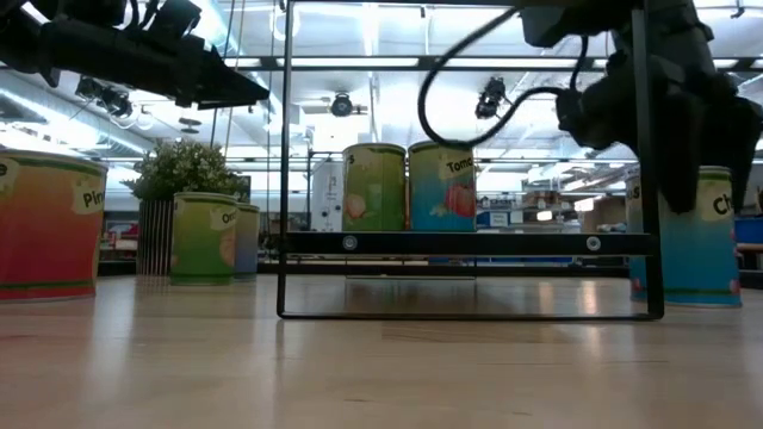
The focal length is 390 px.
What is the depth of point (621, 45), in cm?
32.2
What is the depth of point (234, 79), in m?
0.433
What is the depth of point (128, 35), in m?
0.407
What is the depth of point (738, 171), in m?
0.307
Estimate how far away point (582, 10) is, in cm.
29.1
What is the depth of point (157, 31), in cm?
41.8
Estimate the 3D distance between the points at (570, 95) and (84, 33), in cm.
47.1
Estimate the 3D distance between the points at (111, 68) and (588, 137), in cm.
48.1
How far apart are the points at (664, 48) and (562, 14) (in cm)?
8.2
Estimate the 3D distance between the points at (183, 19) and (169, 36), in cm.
2.4
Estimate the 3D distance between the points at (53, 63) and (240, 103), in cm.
19.5
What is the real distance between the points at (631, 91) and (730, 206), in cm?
15.0
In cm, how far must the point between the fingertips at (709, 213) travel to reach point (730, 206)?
3.9
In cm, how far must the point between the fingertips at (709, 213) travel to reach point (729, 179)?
4.9
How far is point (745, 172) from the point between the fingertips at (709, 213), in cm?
5.3
